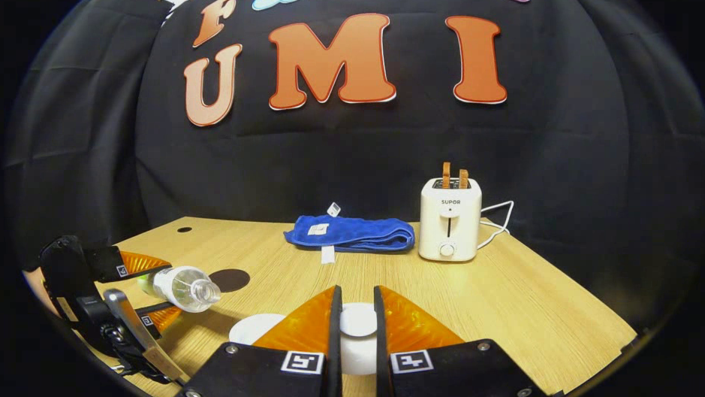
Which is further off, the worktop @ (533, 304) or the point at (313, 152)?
point at (313, 152)
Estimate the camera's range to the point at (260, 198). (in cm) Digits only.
71.8
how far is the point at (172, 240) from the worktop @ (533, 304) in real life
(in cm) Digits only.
88.3
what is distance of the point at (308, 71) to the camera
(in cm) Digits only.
55.7
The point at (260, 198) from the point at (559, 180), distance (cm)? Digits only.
89.6
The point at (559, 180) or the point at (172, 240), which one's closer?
point at (559, 180)
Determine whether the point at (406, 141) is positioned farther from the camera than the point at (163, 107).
No.
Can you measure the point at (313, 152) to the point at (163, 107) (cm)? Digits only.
73.9
